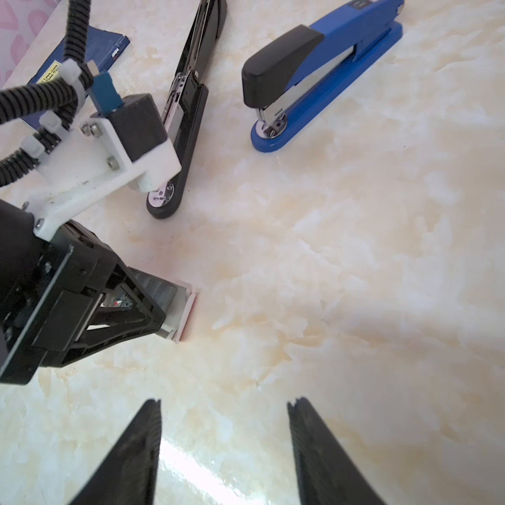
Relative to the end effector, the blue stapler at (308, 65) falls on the right.
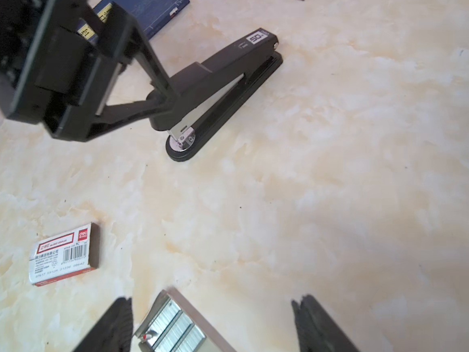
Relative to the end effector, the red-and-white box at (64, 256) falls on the left.
